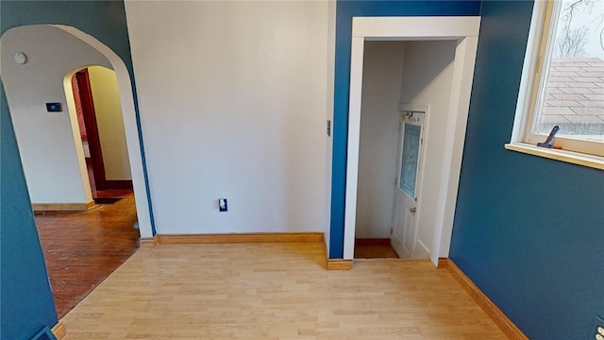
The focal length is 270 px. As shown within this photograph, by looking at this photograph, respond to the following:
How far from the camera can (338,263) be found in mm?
2492

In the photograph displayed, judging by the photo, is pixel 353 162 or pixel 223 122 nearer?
pixel 353 162

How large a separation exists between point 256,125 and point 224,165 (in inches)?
21.3

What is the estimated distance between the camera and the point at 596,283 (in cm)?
126

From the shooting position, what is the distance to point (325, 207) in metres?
2.81

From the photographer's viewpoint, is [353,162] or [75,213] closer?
[353,162]

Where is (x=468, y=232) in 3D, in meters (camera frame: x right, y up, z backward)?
(1.34, -0.51, -2.20)

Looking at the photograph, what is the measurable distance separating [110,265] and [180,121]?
61.3 inches

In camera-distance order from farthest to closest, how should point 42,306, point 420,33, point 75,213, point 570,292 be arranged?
point 75,213, point 420,33, point 42,306, point 570,292

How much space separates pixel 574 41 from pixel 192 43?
9.10 ft

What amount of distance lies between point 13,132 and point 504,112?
296 centimetres

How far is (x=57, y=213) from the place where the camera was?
3.98m

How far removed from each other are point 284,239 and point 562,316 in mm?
2220

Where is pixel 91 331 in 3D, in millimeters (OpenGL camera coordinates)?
(-1426, -1095, -1848)

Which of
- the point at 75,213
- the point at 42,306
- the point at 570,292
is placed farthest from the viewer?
the point at 75,213

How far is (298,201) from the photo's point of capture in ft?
9.63

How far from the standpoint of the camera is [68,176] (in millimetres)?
4004

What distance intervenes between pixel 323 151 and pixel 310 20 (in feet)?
4.07

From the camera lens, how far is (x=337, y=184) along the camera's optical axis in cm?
236

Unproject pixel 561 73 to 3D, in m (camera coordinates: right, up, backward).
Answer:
(1.49, 0.56, -1.57)

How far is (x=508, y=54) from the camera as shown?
1.78 meters

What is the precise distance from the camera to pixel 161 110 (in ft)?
8.83

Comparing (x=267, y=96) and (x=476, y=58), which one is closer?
(x=476, y=58)
